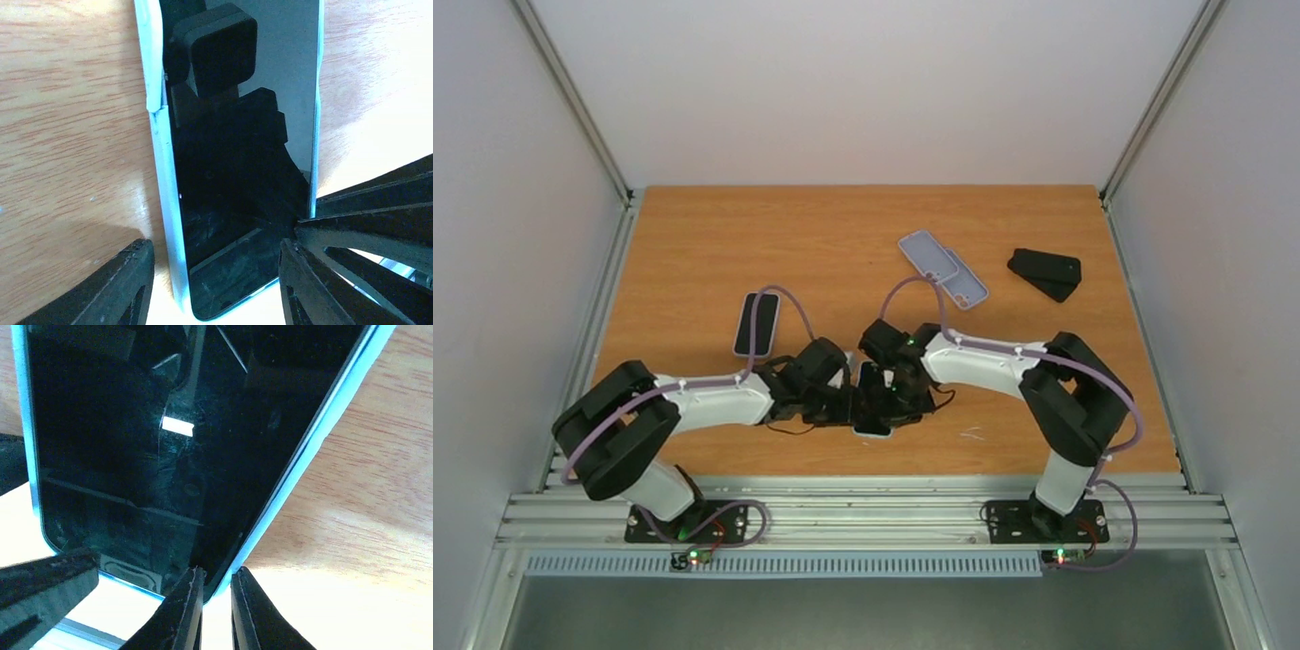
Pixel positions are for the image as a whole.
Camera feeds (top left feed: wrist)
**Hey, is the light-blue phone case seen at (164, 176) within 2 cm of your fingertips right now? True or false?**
False.

